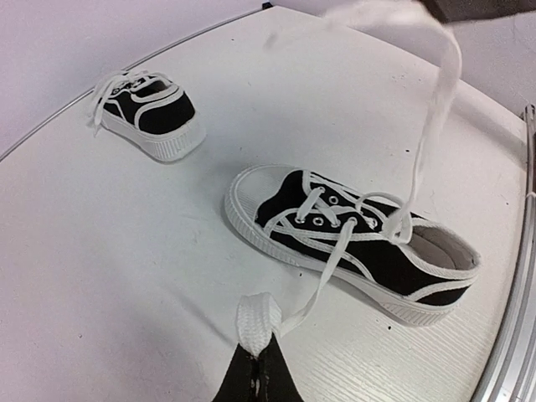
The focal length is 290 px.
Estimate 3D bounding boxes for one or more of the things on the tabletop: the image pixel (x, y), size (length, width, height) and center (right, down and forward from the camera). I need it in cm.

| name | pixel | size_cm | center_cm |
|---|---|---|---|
| black and white sneaker | [296, 217] | [22.3, 8.0, 8.1] | [6.7, 2.9, 23.9] |

